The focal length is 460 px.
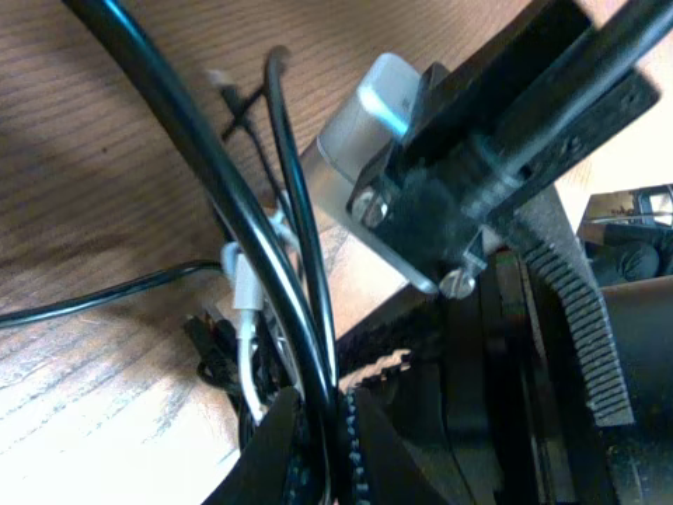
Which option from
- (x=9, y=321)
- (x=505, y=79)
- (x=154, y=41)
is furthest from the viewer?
(x=154, y=41)

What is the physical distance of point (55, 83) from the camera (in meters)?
0.152

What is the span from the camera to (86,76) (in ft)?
0.525

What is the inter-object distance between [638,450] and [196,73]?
0.653ft

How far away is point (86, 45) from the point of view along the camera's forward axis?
16.1 centimetres

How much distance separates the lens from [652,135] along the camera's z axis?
0.723 meters

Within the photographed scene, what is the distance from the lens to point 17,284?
140 millimetres

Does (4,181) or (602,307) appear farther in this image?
(4,181)

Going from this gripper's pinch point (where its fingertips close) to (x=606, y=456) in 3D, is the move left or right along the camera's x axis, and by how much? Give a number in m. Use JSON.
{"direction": "right", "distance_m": 0.060}

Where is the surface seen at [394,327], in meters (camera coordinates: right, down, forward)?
(0.018, 0.023, 0.142)

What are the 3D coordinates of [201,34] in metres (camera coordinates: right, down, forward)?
(-0.060, -0.096, 0.199)

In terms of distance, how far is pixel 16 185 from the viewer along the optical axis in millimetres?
142

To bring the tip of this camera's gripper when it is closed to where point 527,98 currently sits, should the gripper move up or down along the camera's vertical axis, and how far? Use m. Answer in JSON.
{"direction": "up", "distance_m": 0.066}

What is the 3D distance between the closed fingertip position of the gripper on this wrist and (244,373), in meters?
0.050

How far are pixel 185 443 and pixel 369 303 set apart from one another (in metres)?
0.136

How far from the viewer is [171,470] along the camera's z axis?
0.580 ft

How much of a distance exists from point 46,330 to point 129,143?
0.073 m

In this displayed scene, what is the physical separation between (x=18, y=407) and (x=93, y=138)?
0.093 m

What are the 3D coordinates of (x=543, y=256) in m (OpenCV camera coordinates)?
(0.051, 0.001, 0.112)

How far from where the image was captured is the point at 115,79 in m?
0.168

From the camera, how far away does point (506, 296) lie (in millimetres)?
129

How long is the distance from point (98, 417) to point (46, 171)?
0.086 m

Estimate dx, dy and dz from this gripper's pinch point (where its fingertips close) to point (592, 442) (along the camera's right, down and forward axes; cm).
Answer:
(5.9, 0.8, 0.6)

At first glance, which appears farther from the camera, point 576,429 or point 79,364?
point 79,364

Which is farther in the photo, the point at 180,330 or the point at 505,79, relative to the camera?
the point at 180,330

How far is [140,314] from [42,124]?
7.4 centimetres

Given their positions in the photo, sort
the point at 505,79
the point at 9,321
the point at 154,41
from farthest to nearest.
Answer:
1. the point at 154,41
2. the point at 9,321
3. the point at 505,79
